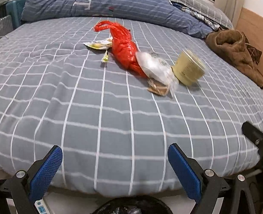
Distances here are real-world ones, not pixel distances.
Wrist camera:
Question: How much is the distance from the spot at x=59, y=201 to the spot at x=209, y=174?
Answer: 683 mm.

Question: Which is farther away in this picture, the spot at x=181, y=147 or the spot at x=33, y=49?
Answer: The spot at x=33, y=49.

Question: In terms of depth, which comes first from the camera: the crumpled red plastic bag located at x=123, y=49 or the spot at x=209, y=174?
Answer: The spot at x=209, y=174.

